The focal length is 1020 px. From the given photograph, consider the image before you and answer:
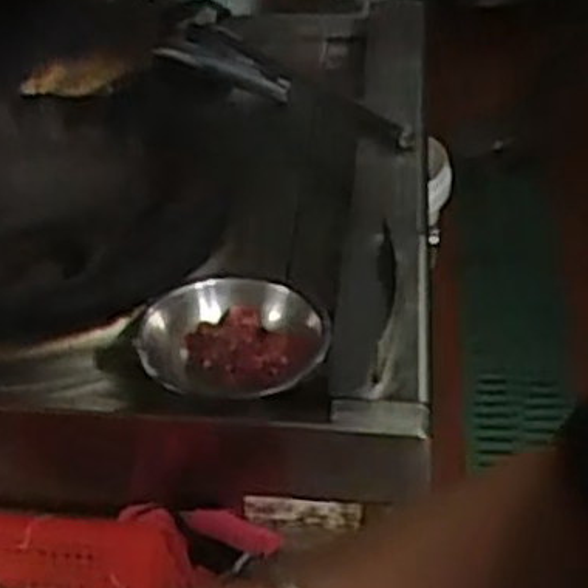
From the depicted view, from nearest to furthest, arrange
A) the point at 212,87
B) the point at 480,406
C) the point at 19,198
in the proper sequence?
the point at 19,198 → the point at 212,87 → the point at 480,406

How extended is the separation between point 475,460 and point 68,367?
1.30 meters

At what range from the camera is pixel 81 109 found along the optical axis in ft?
3.94

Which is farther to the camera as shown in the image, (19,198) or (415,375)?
(19,198)

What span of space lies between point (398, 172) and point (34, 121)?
0.43 m

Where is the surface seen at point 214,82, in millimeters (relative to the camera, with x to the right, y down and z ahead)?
(-104, -273, 1332)

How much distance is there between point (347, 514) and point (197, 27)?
2.702 feet

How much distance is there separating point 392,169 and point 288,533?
1.575ft

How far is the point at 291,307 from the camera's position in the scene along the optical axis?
0.94 m

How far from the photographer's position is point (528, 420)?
2.05 meters

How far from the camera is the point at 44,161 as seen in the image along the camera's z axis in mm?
1216

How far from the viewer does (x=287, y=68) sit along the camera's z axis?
154.3cm

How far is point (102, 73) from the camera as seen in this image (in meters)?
1.33

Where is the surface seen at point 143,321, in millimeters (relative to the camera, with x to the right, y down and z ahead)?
(-130, 23, 877)

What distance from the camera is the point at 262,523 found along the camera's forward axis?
84.8 centimetres

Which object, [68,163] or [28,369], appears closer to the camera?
[28,369]

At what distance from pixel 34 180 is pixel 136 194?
0.14 metres

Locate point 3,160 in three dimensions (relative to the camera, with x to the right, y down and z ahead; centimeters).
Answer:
(-34.3, -15.8, 119.7)

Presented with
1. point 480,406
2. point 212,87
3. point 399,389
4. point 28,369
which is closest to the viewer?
point 399,389

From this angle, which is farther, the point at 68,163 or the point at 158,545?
the point at 68,163

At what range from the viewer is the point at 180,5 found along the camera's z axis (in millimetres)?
1474

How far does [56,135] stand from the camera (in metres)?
1.21

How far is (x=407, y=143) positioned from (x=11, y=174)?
18.40 inches
